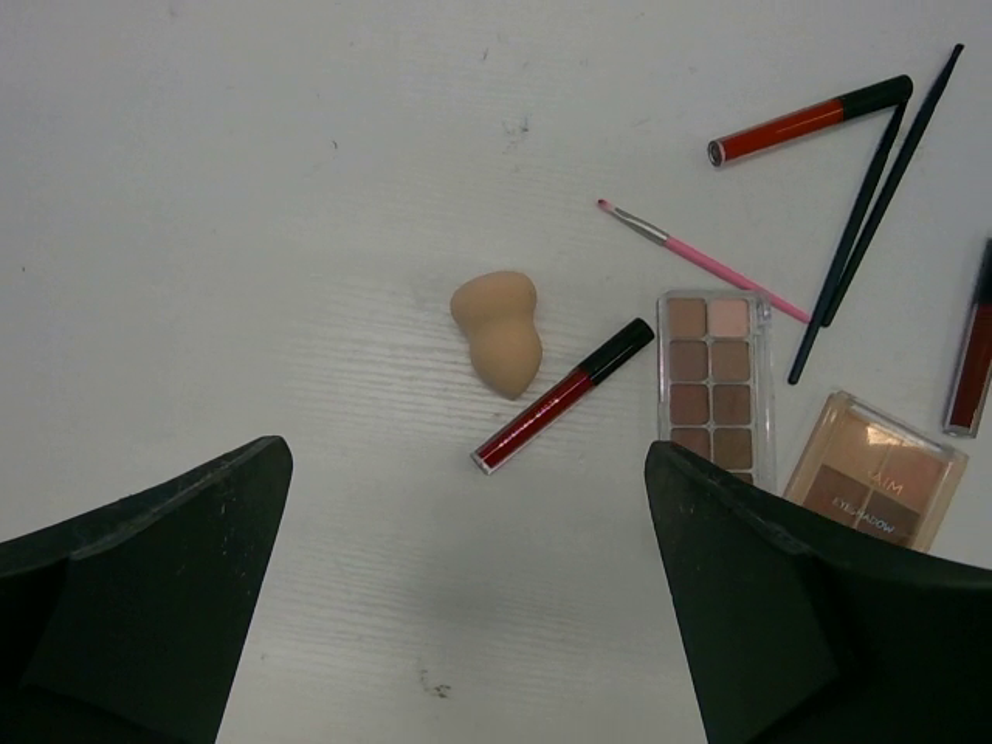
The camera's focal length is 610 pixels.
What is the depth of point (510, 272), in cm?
27.0
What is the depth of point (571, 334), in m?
0.294
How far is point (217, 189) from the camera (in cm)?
30.1
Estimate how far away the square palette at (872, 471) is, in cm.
28.9
